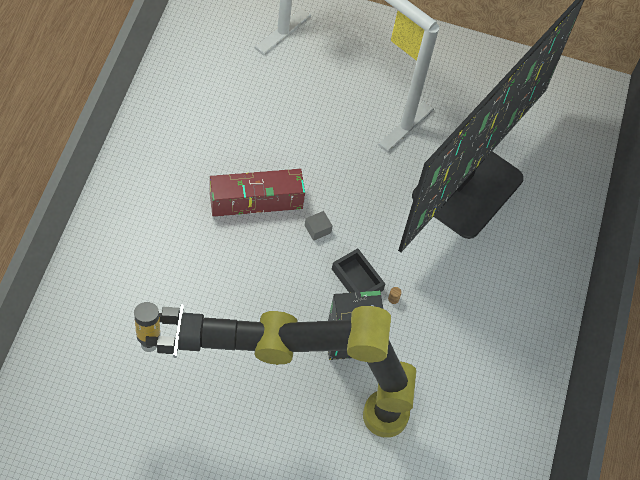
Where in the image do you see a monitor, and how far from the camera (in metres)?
(468, 155), 2.466 metres

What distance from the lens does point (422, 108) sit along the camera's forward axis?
2780 mm

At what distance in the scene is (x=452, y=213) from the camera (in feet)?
8.717

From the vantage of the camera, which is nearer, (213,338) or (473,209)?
(213,338)

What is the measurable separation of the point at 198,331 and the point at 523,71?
2.662 ft

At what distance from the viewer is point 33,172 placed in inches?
134.82

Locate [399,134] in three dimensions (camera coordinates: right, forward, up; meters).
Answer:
(0.176, 2.741, 0.234)

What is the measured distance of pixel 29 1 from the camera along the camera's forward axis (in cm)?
370.6

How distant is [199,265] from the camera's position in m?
2.555

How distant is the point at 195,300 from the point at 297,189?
0.314 meters

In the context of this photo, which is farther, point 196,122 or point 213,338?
point 196,122

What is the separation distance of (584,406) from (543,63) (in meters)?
0.715

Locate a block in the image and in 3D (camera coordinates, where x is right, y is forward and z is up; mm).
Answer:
[318, 225], at (-3, 2589, 30)

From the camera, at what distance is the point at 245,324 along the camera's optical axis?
7.217 feet

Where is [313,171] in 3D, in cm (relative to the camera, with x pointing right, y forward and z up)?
(-1.4, 268.9, 14.9)

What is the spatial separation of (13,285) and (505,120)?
1043 millimetres

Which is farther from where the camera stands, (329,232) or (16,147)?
(16,147)

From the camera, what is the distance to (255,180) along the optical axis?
101.67 inches

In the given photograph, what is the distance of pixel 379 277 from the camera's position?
8.344ft
